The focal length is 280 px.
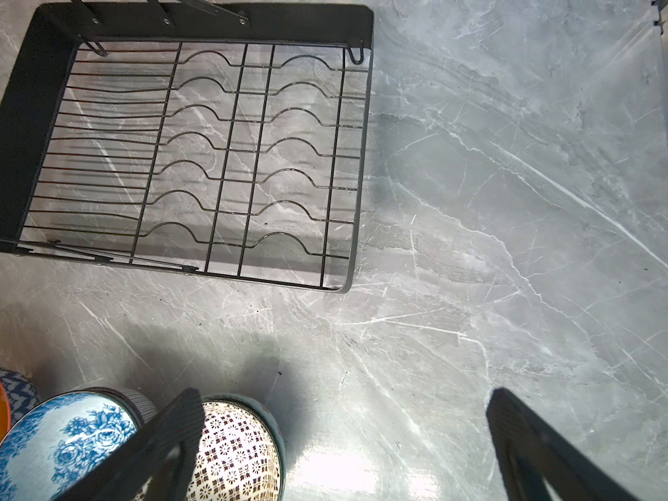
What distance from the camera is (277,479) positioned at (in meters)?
0.237

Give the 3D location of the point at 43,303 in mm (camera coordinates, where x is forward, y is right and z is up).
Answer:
(363, -349, -60)

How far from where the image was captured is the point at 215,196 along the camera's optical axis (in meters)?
0.350

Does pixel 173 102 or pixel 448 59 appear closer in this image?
pixel 448 59

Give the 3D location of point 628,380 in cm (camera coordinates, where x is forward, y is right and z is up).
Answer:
(26.4, 29.1, -11.9)

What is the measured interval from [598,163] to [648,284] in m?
0.130

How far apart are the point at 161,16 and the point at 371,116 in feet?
0.883

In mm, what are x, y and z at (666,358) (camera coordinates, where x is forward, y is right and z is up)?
(262, 329, -100)

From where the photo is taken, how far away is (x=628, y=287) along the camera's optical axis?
27.6 cm

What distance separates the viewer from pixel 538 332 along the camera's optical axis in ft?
0.924

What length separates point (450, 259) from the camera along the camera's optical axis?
1.001 feet

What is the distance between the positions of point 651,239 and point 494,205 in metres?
0.163

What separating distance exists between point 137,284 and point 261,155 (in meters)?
0.206

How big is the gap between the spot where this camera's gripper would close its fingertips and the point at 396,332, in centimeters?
21.8

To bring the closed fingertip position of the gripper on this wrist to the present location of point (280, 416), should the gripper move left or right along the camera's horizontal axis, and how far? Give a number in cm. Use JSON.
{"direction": "left", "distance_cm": 5.9}

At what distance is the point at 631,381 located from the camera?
263 mm

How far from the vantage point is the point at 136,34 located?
1.207ft

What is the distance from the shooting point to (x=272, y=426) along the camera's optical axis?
251 mm

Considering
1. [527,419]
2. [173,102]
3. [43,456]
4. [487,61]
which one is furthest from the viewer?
[173,102]

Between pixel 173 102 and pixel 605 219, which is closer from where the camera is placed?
pixel 605 219

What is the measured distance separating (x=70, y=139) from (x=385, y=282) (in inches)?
17.83

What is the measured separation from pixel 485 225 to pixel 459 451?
219mm

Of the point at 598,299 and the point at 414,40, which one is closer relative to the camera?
the point at 598,299

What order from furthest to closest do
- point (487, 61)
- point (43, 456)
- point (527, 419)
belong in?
point (487, 61), point (43, 456), point (527, 419)

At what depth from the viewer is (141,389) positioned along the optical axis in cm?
33.0

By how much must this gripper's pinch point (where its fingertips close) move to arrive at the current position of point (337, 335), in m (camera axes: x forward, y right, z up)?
(0.214, 0.001, -0.038)

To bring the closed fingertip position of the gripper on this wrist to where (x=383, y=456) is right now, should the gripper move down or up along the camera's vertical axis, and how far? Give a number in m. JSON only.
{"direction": "down", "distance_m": 0.145}
